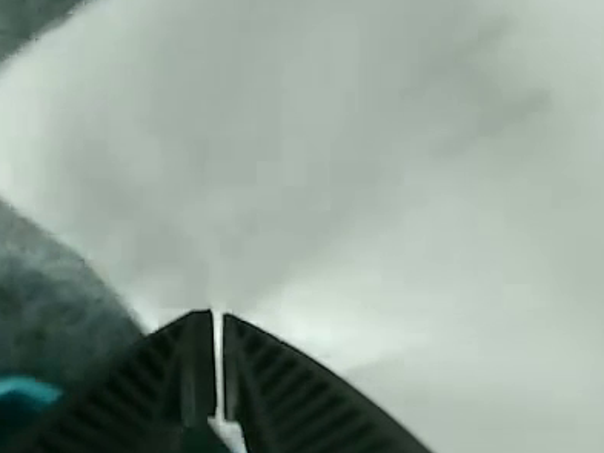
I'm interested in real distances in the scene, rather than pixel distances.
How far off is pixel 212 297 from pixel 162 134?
34 millimetres

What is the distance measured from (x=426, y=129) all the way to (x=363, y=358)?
0.048 metres

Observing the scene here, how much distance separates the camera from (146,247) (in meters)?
0.133

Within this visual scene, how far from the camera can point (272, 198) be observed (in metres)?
0.130

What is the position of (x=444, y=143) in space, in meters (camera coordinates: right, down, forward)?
(0.026, -0.015, 0.127)

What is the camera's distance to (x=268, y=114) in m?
0.124

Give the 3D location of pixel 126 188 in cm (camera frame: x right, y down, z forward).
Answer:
(-3.3, -0.7, 12.9)

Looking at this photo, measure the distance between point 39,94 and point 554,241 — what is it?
0.324ft

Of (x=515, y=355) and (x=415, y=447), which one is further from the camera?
(x=515, y=355)

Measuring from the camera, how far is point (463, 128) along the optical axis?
0.126 metres

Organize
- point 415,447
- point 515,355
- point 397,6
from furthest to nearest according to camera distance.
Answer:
1. point 515,355
2. point 397,6
3. point 415,447

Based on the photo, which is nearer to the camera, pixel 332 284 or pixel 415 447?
pixel 415 447

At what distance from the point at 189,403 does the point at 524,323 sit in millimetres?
67

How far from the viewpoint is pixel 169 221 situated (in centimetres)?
13.1

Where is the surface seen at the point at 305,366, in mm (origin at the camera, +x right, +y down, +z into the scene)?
(0, 22, 112)

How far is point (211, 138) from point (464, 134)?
0.046 meters

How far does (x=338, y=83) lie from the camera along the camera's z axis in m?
0.122

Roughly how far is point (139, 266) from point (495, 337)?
0.072m

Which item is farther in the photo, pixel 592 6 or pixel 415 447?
pixel 592 6

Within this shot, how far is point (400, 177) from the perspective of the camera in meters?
0.129

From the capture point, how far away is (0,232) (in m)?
0.131

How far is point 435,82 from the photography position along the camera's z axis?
0.123m

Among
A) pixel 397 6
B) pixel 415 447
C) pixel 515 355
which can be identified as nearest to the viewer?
pixel 415 447
